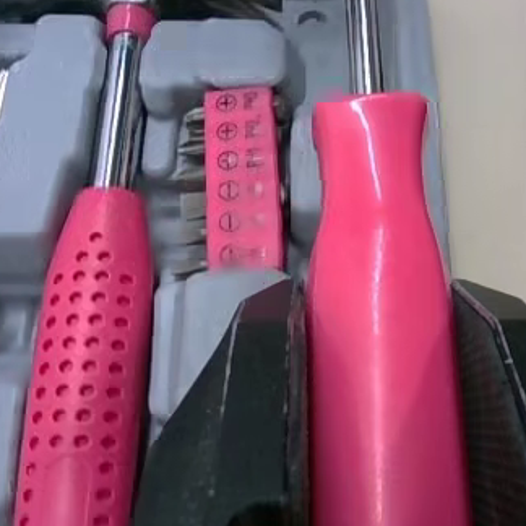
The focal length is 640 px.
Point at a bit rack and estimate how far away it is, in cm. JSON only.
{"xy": [232, 195], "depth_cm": 13.1}
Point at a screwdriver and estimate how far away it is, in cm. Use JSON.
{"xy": [382, 406], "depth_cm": 7.7}
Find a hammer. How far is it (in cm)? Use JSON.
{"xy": [98, 377], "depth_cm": 11.2}
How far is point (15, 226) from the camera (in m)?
0.129
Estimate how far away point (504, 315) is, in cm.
7.8
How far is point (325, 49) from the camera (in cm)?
15.9
